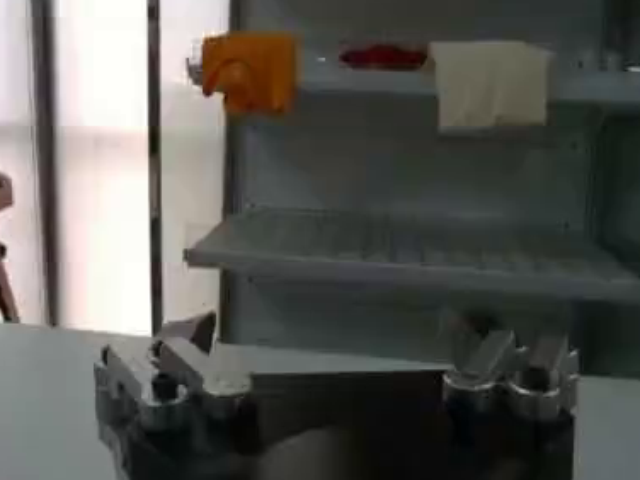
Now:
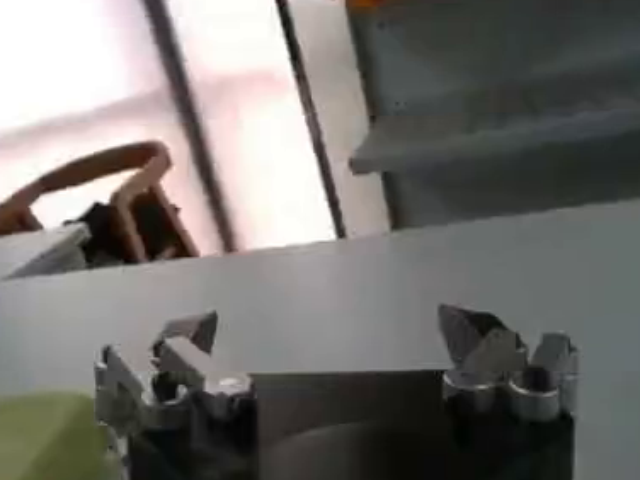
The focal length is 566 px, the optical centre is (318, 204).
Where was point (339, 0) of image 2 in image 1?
[216, 97]
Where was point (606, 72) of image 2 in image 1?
[436, 227]
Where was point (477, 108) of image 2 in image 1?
[319, 230]
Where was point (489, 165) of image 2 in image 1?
[322, 284]
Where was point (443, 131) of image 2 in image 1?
[281, 244]
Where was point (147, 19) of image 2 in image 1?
[31, 52]
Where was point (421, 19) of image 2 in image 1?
[292, 135]
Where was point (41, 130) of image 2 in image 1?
out of view
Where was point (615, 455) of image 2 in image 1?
out of view
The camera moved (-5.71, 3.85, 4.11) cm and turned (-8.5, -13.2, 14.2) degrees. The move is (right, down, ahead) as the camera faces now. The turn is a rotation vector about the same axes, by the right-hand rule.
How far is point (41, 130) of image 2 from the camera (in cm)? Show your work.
In image 1: out of view, so can't triangulate
Estimated depth ≈ 216.9 cm
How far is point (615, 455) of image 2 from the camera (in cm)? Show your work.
In image 1: out of view, so can't triangulate
Estimated depth ≈ 26.4 cm
